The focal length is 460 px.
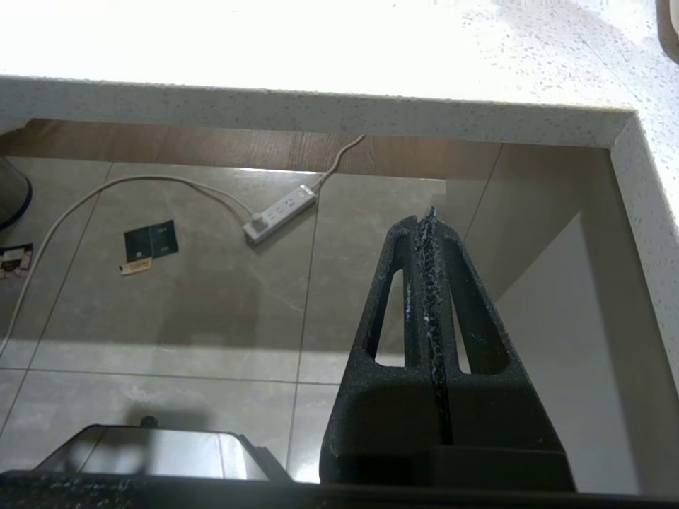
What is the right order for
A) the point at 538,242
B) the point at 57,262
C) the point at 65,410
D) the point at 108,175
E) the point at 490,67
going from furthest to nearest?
1. the point at 108,175
2. the point at 57,262
3. the point at 65,410
4. the point at 538,242
5. the point at 490,67

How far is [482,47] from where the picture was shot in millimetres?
280

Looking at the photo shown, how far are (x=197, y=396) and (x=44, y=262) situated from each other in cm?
54.2

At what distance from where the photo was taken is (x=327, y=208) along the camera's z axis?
123.5 centimetres

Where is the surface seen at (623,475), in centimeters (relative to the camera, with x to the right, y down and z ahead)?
(19.4, 15.1, 29.1)

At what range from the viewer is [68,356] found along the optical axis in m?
1.058

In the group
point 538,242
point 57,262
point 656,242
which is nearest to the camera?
point 656,242

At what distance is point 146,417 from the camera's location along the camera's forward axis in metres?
0.987

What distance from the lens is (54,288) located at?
1.146 m

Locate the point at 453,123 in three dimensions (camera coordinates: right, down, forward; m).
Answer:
(0.072, -0.083, 0.281)

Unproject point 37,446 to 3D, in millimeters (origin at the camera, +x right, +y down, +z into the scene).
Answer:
(-610, 390, 966)

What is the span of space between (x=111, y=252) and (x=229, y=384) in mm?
477

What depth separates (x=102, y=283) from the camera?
45.09 inches

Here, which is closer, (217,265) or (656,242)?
(656,242)

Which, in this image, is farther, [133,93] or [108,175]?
[108,175]

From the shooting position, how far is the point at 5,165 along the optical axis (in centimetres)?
121.7

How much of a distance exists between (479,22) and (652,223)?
0.547ft

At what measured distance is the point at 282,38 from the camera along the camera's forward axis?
28.6 cm

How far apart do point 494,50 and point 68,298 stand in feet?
3.773

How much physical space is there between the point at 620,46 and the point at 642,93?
42 mm

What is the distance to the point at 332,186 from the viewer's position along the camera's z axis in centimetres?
127.1

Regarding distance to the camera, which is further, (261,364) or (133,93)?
(261,364)

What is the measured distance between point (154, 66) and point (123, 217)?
1065 millimetres
